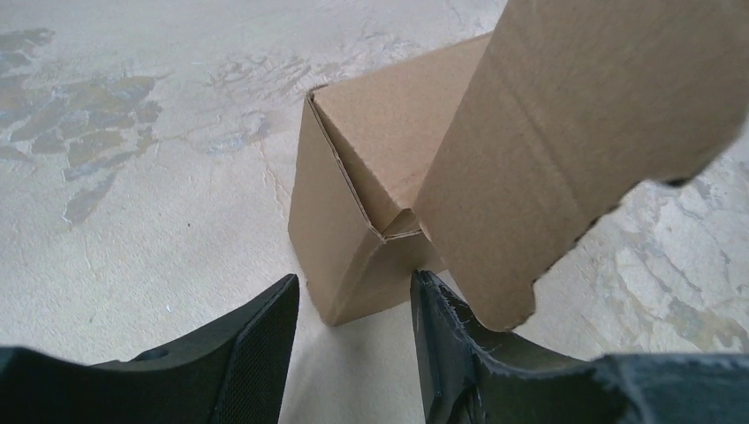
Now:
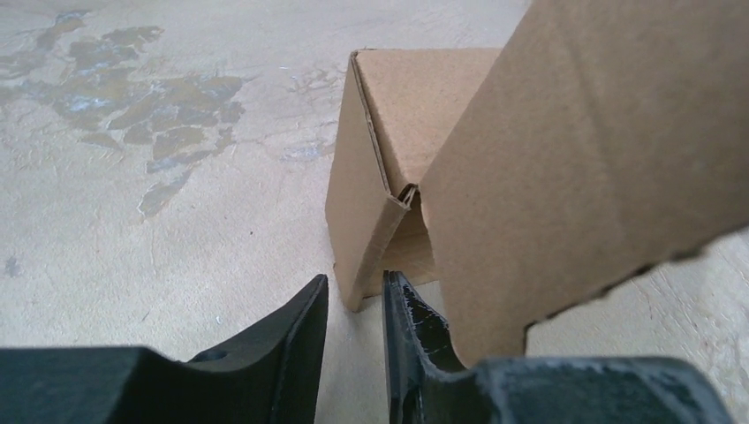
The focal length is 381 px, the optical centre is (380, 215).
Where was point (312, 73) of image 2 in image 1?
[226, 66]
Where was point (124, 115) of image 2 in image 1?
[26, 125]
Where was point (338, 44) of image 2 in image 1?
[248, 36]
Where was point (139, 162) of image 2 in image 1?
[55, 172]
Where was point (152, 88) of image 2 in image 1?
[54, 95]
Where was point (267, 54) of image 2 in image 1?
[176, 50]
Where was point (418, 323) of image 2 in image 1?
on the gripper
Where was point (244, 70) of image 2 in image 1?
[154, 68]
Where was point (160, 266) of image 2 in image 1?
[99, 268]
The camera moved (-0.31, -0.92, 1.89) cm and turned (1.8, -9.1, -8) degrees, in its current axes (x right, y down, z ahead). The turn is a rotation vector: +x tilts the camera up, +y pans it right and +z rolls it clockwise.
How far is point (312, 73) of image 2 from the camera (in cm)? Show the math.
Same point in image 1: (226, 66)
Lens distortion: small
With the camera's turn undone = (226, 66) rotated by (-1.8, 9.1, 8) degrees = (314, 71)
Shift in x = 314 - 312 = 2 px, too small to triangulate
Depth ≈ 26.5 cm
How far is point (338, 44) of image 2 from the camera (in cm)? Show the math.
Same point in image 1: (248, 36)
Lens distortion: small
With the camera's turn undone = (248, 36) rotated by (-1.8, 9.1, 8) degrees = (338, 45)
Shift in y = 45 - 44 = 1 px, too small to triangulate
Depth ≈ 28.9 cm
